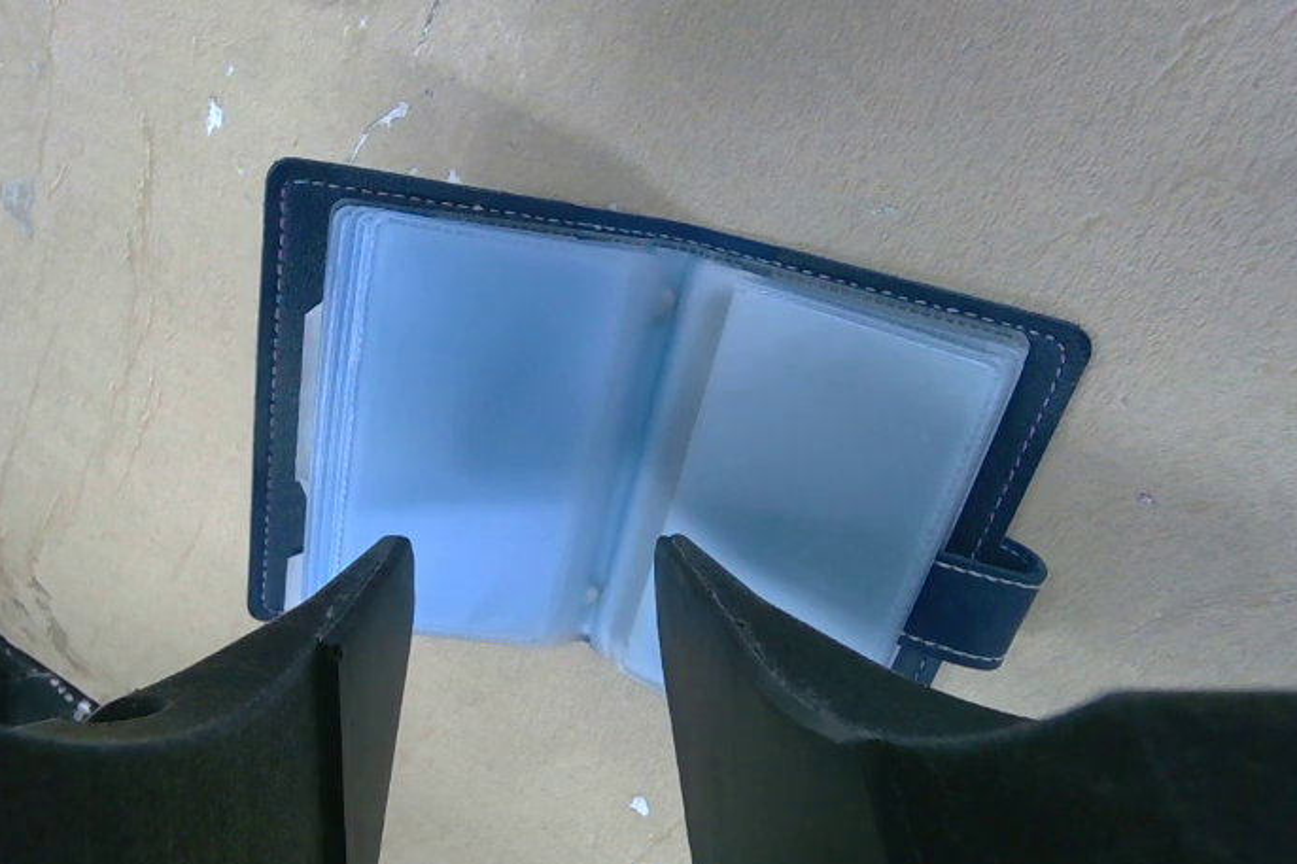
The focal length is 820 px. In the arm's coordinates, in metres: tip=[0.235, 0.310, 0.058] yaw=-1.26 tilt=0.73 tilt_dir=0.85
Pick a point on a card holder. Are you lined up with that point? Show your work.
Card holder: at (594, 382)
Where the gripper would land if lowered straight down: (591, 502)
Offset right in the picture ≈ 0.001 m
Offset up in the picture ≈ 0.027 m
Picture right, in the arm's axes = (cos(yaw), sin(yaw)) = (cos(-1.26), sin(-1.26)) = (0.306, -0.952)
Picture up, in the arm's axes = (-sin(yaw), cos(yaw)) = (0.952, 0.306)
Move = offset right * picture right + offset up * picture up = 0.001 * (0.306, -0.952) + 0.027 * (0.952, 0.306) = (0.026, 0.007) m
New position = tip + move = (0.235, 0.310) + (0.026, 0.007) = (0.261, 0.317) m
Distance to move = sqrt(0.026^2 + 0.007^2) = 0.027 m
Lined up (within 0.02 m)? 0.027 >= 0.02, so no
